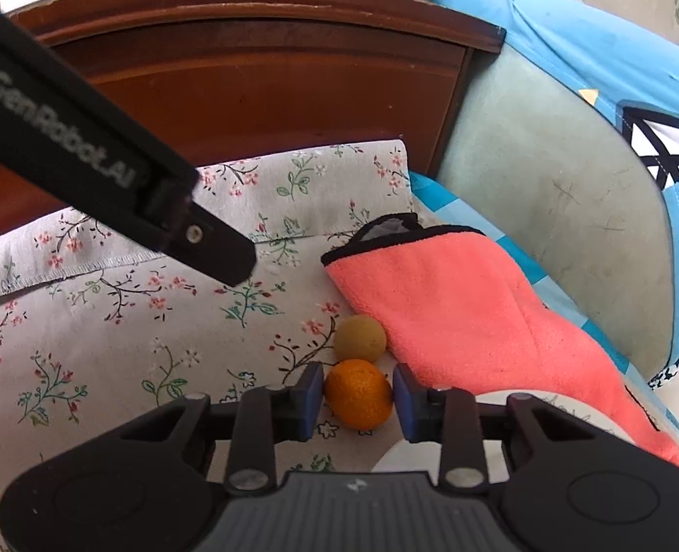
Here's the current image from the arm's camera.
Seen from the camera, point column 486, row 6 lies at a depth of 27.6 cm.
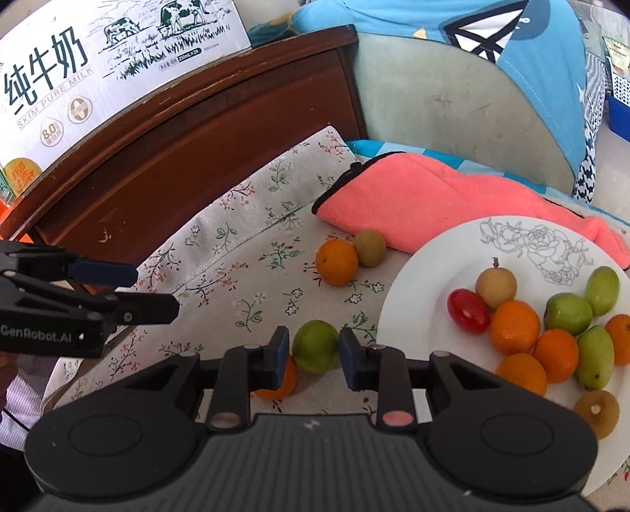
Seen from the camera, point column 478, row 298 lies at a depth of 15.2 cm.
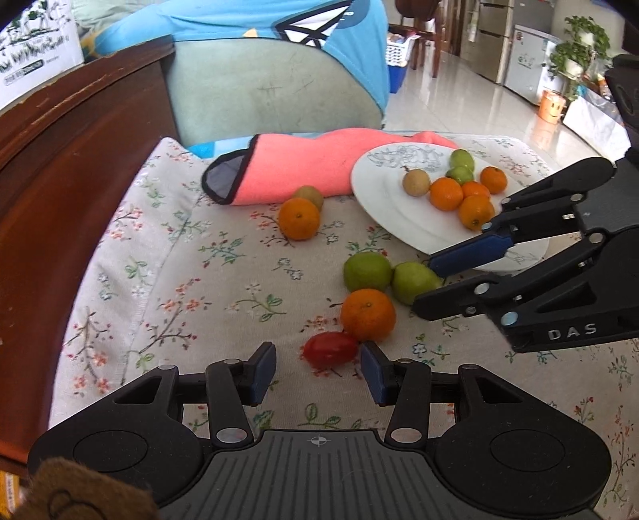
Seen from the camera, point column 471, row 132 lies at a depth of 119.2 cm.
